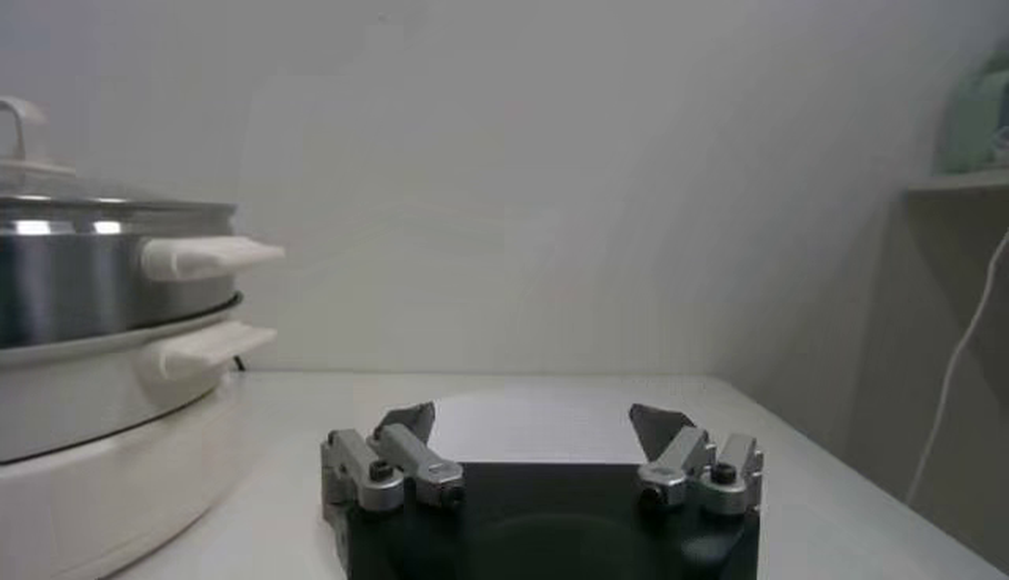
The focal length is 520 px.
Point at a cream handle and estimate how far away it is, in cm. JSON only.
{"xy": [177, 259], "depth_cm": 29.2}
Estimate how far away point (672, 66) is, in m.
0.67
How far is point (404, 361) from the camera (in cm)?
71.6
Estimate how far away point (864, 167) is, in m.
0.71
